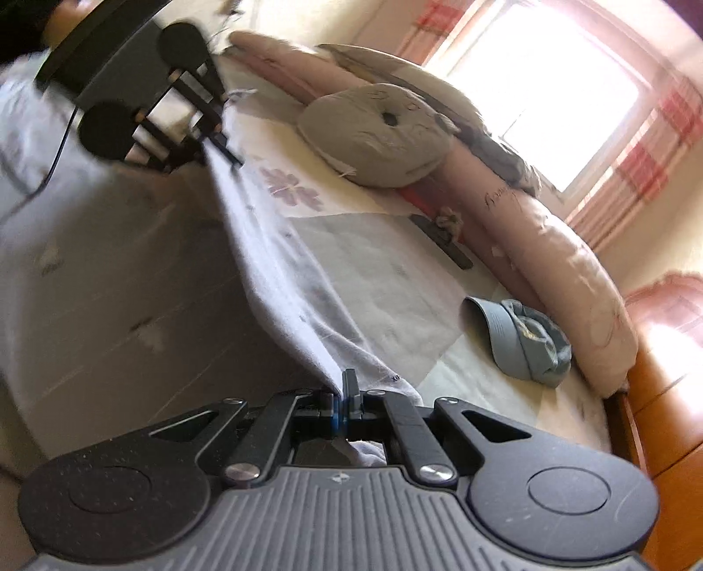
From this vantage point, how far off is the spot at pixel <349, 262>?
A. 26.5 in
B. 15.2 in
B.
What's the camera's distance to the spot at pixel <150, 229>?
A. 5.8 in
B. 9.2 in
B.
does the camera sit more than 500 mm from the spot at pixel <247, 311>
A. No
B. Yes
A.
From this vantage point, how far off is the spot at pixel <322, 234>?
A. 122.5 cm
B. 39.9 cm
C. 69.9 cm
B.
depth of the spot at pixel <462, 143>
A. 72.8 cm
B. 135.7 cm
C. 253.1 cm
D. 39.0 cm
A.
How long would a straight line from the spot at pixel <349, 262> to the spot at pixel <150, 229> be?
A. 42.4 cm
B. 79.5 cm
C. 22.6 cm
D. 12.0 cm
C.
